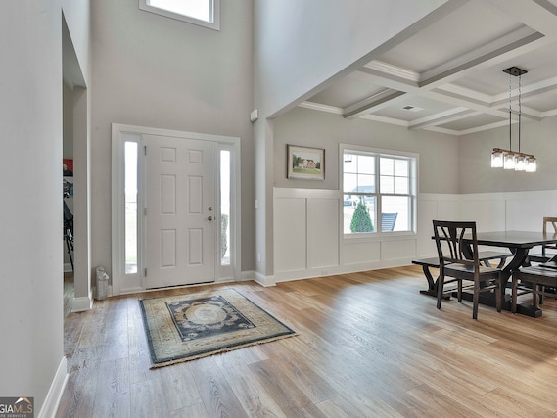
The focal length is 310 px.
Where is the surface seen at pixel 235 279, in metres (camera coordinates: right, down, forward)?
(-0.61, 1.01, 4.49)

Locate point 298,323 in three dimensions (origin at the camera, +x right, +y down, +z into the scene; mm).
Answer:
(182, 1050, 2860)

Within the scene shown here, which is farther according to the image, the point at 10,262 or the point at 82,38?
the point at 82,38

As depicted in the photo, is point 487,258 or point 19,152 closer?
point 19,152

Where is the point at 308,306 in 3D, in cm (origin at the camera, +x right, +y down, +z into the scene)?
(33, 105, 334)

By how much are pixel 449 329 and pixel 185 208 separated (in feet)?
10.8

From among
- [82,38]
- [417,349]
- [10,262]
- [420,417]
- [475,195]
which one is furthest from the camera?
[475,195]

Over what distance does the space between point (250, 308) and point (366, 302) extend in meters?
1.30

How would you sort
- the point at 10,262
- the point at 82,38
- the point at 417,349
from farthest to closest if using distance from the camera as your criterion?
the point at 82,38 → the point at 417,349 → the point at 10,262

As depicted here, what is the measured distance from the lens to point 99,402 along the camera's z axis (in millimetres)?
1717

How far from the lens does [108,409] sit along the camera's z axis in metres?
1.66

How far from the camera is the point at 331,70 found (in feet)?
9.66

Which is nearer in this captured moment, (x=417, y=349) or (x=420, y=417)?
(x=420, y=417)

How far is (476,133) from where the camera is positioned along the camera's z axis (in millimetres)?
6052

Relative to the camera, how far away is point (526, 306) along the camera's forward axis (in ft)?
9.80

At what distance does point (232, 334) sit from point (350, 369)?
103cm

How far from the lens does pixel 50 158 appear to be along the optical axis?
5.60 feet

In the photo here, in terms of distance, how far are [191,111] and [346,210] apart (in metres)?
2.83

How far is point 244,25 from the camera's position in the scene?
4.66 meters

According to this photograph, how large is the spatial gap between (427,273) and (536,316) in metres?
1.06

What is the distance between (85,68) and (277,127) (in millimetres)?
2403

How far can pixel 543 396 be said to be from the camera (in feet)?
5.58

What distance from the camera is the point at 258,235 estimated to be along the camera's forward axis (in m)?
4.44
